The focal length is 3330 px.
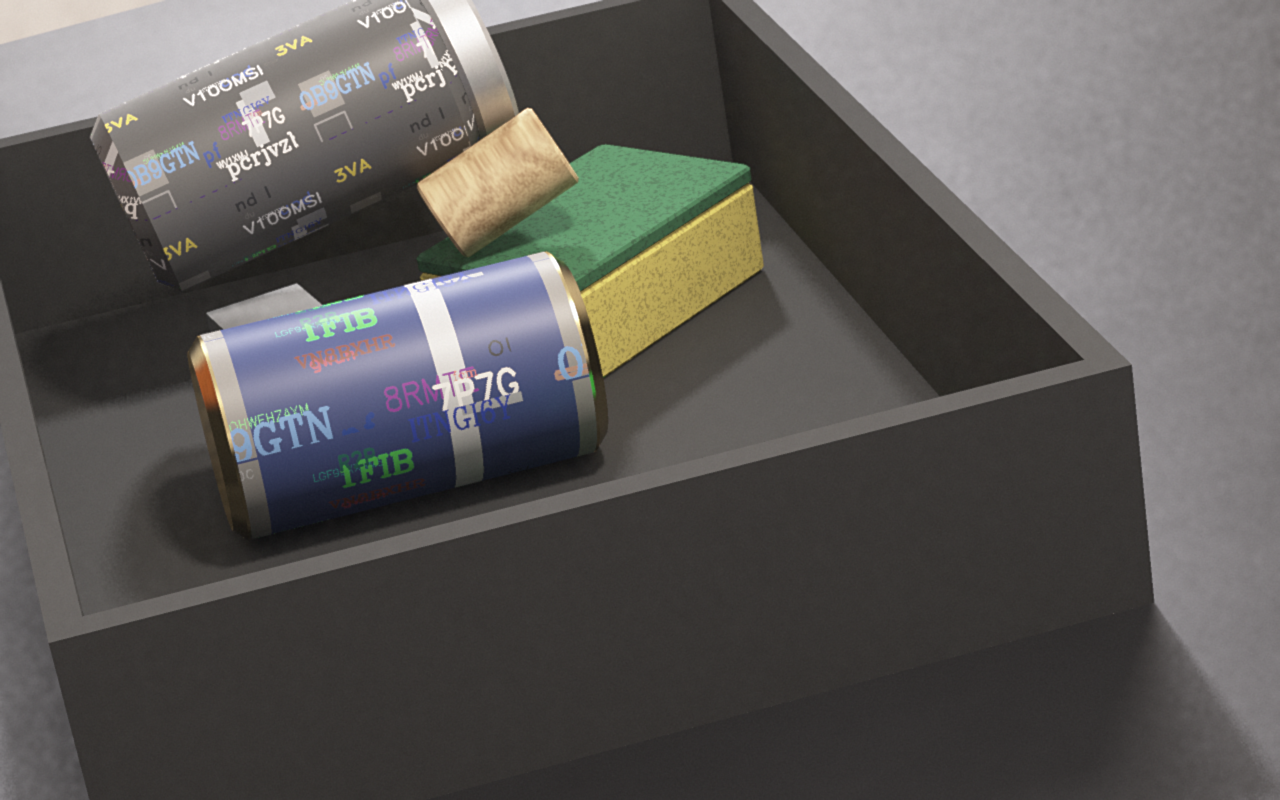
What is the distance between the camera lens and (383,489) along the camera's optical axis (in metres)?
1.038

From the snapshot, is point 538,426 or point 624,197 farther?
point 624,197

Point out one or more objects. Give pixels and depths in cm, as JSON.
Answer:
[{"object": "jar", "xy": [300, 131], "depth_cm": 110.3}]

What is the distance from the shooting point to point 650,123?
1.270 metres

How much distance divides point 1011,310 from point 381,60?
252 mm

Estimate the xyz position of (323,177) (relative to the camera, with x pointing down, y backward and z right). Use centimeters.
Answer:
(-7.4, -110.9, -10.5)

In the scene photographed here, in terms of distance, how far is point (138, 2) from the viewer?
4.198 meters

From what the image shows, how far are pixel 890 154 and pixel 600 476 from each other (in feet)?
0.459

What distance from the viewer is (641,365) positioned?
1129mm

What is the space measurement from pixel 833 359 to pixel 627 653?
0.233 meters

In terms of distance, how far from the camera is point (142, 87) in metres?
1.479

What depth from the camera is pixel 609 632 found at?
899mm

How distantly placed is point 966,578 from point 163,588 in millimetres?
263

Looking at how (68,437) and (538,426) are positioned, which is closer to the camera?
(538,426)

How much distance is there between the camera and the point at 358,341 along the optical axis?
102.8cm

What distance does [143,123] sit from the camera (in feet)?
3.621

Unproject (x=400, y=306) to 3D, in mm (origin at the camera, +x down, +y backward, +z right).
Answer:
(-29, -1038, -75)

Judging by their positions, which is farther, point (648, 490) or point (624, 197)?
point (624, 197)
